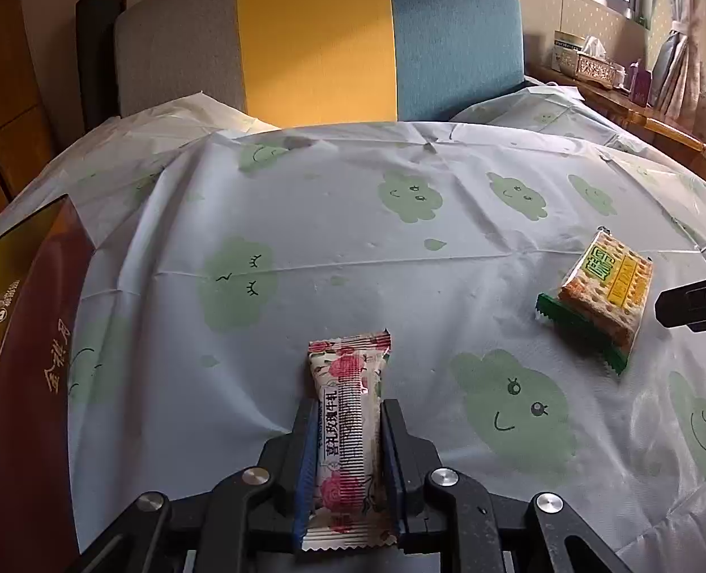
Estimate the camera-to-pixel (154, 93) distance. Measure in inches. Approximately 28.0 inches
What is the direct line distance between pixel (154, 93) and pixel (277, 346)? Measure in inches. Approximately 36.5 inches
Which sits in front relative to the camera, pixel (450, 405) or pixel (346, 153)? Pixel (450, 405)
